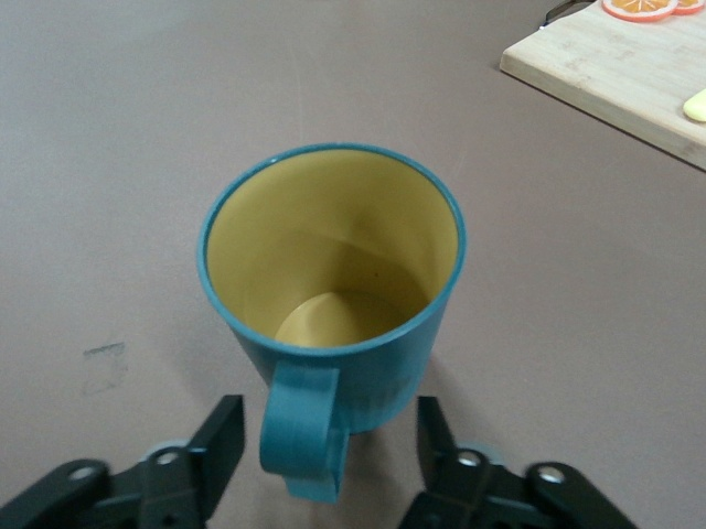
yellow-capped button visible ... NO.
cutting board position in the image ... (614, 68)
